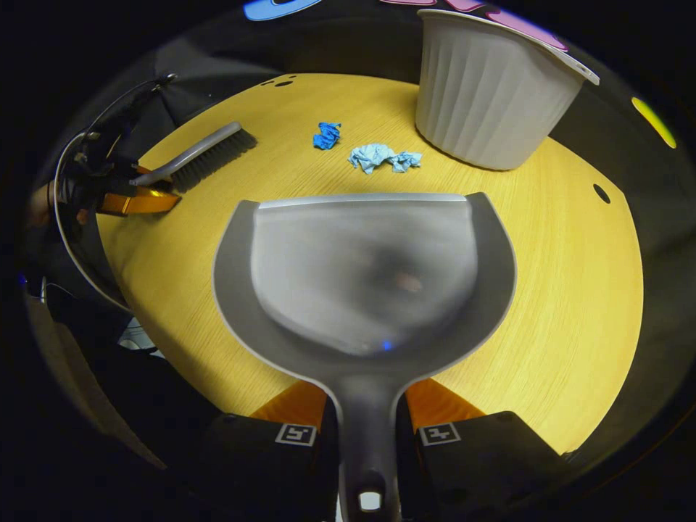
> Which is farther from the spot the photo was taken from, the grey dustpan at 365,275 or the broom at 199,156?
The broom.
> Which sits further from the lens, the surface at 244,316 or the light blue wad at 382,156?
The light blue wad at 382,156.
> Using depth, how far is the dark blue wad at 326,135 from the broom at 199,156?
18.7 centimeters.
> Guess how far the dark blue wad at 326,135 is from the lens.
26.5 centimeters.
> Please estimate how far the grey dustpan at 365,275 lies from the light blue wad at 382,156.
16.7 centimeters.
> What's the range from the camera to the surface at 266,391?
16.6 centimeters.
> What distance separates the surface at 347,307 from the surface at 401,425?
9.9 centimeters.
